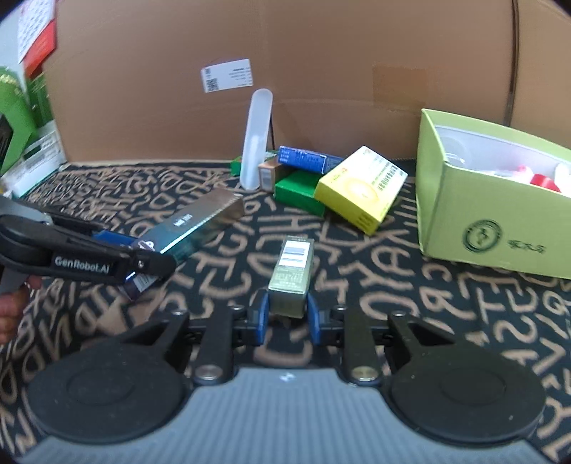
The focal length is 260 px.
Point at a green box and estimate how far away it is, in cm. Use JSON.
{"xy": [296, 193], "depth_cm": 25.9}
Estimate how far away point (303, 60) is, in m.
0.234
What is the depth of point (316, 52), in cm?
22.5
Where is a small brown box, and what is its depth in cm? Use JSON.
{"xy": [268, 175], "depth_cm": 27.8}
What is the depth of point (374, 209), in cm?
22.1
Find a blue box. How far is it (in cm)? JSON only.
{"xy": [303, 159], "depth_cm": 25.9}
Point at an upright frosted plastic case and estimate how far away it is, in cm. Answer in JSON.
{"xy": [255, 139], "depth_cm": 29.1}
